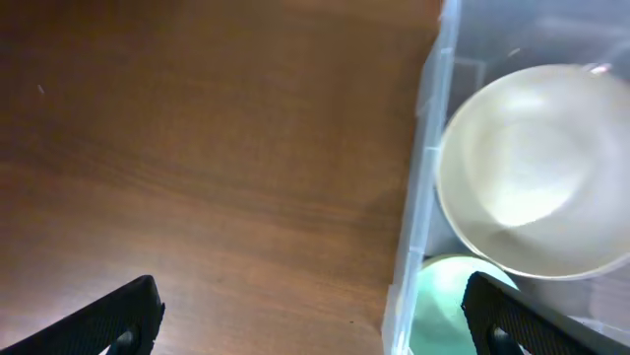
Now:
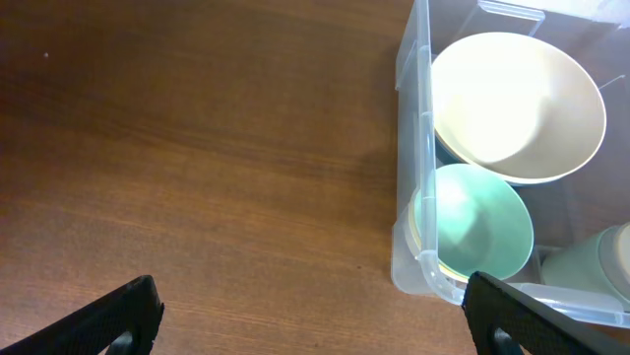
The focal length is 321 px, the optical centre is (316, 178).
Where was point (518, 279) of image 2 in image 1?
hidden
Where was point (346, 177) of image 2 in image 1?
[346, 229]
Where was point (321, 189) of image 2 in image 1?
[320, 243]
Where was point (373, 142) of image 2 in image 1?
[380, 188]
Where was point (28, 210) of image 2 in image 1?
[62, 260]
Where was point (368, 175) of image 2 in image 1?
[370, 227]
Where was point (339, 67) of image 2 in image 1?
[349, 86]
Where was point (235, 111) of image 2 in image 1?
[233, 152]
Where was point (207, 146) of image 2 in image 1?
[207, 195]
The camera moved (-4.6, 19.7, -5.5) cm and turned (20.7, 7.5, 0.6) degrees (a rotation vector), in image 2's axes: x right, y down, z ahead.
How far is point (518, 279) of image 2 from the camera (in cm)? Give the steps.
In image 1: hidden, so can't triangulate
Estimated depth ≈ 36.0 cm
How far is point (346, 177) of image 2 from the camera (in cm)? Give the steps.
In image 1: (346, 229)
Lens distortion: small
Without the rotation = (346, 229) rotated by (-20.7, -7.5, -0.6) degrees = (306, 361)
Disparity in y = 361 − 177 = 184 px
Pixels from centre = 361 − 178 = 183 px
Depth = (focal length × move down − pixels from centre × move ahead) / disparity = (321 × 19.7 − 183 × (-5.5)) / 184 = (6323.7 − (-1006.5)) / 184 = 7330.2 / 184 = 39.8 cm
